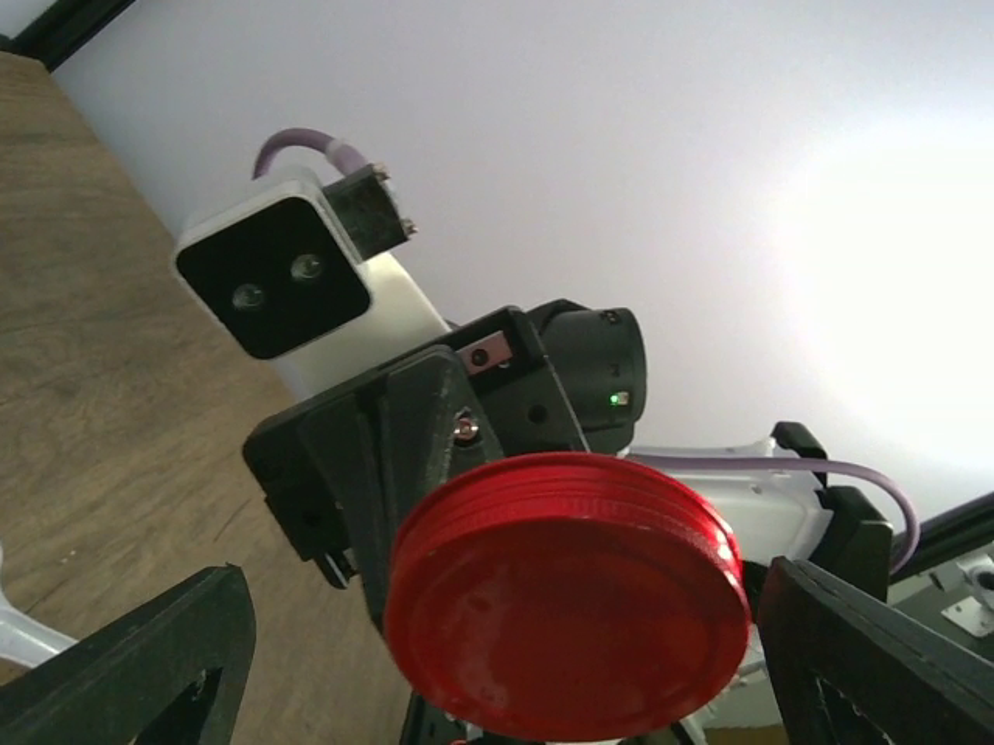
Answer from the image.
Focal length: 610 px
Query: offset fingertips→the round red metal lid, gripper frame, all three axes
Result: 0.010 m to the right, 0.002 m down and 0.001 m forward.
